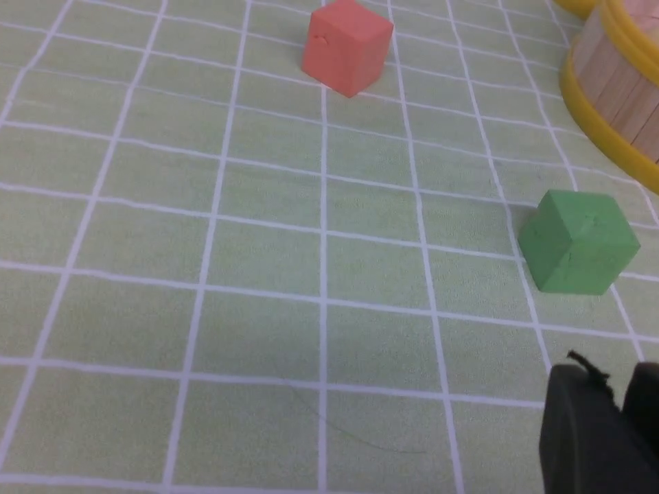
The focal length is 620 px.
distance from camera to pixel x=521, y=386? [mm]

250 millimeters.

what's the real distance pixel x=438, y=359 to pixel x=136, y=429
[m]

0.117 meters.

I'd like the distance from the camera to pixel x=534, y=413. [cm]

24.2 centimeters.

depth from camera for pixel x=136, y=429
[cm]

20.7 centimeters.

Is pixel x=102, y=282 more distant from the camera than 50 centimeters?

No.

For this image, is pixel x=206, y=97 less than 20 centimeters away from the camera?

No.

